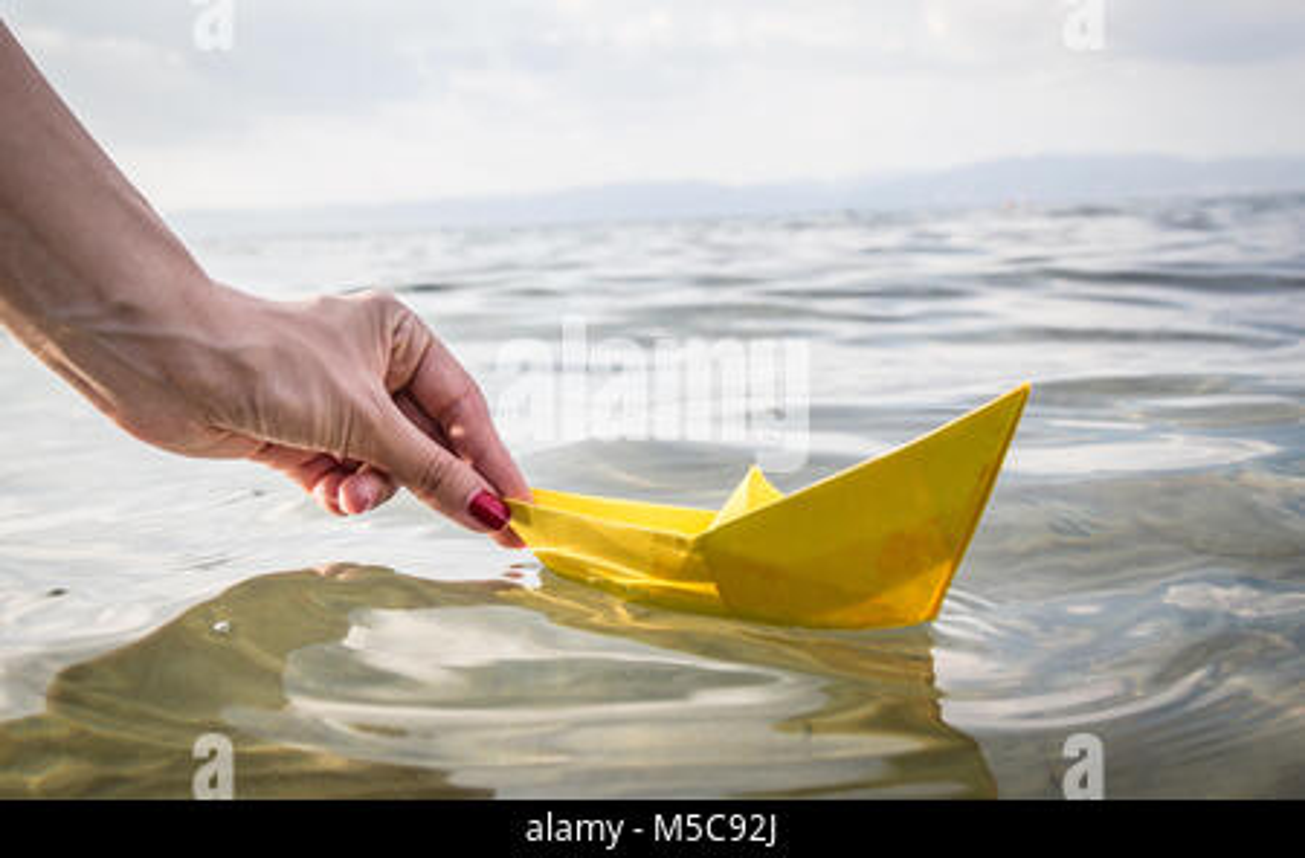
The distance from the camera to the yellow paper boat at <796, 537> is 53 centimetres.
